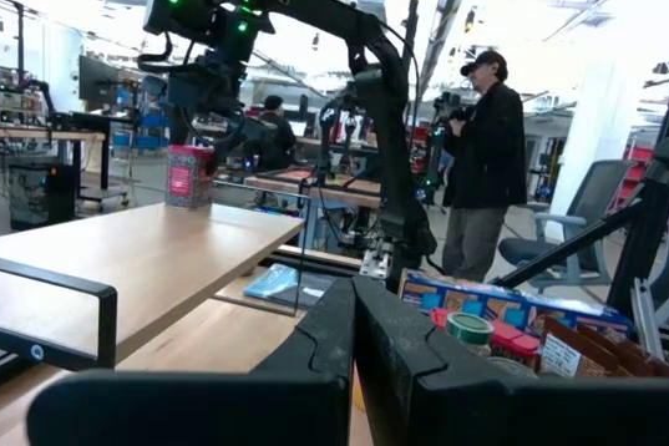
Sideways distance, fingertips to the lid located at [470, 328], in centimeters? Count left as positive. -14.1
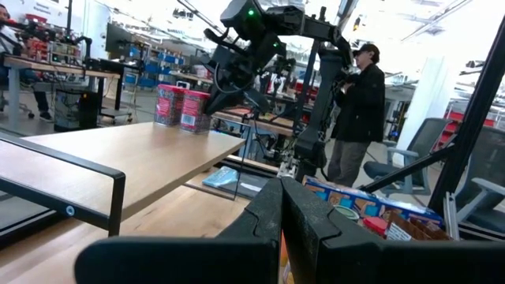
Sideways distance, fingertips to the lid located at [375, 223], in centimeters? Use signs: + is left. -20.2
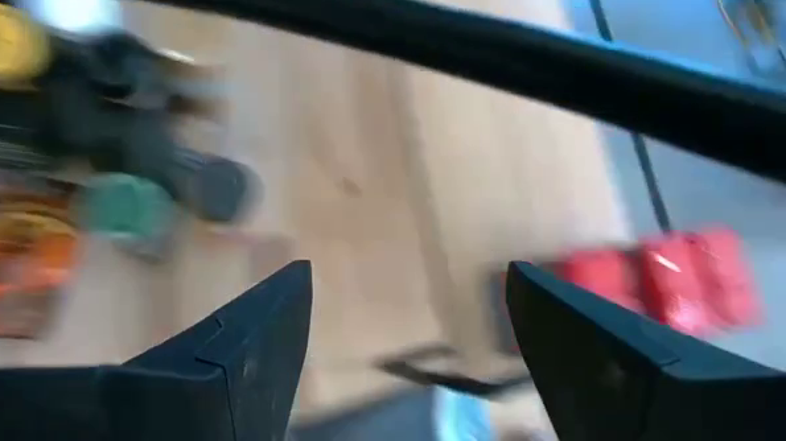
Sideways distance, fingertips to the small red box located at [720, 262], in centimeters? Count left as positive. -22.5
